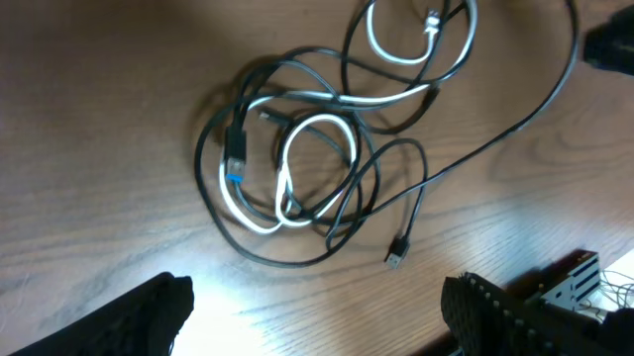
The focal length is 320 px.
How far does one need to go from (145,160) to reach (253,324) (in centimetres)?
15.5

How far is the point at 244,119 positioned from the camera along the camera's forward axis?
0.838 ft

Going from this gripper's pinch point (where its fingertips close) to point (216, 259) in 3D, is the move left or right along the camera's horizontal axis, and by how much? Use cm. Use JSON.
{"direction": "left", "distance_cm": 7.9}

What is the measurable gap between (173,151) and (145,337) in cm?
17.7

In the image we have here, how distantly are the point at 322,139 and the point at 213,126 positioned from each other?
0.315 ft

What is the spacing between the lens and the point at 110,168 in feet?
0.706

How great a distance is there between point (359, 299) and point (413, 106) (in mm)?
208

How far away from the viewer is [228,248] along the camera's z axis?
0.254 metres

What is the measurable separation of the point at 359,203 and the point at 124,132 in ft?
0.671

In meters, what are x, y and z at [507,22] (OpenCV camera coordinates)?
(0.248, -0.207, 0.421)

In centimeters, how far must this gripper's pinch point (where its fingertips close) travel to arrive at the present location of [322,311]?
22.1

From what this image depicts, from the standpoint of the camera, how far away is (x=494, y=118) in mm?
413

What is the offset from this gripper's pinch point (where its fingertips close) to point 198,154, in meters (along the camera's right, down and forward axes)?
(-0.089, -0.052, 0.145)

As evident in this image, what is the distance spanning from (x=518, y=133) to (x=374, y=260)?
0.285 metres

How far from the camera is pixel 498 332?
0.246ft

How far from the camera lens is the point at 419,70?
1.139 feet

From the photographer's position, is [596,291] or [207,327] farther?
[596,291]

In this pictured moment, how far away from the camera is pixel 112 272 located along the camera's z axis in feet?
0.712

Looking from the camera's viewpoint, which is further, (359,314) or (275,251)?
(359,314)

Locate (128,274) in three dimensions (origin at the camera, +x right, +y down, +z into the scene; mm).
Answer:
(-133, 67, 222)

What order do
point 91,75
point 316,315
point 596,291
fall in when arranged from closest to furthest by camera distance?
point 91,75 → point 316,315 → point 596,291

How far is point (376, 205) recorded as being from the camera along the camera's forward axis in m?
0.324

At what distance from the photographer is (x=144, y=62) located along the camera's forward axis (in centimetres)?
22.3

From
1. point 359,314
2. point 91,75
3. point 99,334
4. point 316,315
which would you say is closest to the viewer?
point 99,334

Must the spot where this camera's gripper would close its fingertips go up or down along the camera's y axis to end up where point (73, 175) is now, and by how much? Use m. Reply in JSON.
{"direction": "up", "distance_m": 0.036}

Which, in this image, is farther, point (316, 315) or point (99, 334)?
point (316, 315)

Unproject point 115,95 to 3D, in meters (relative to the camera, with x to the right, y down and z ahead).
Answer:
(-0.138, -0.056, 0.215)
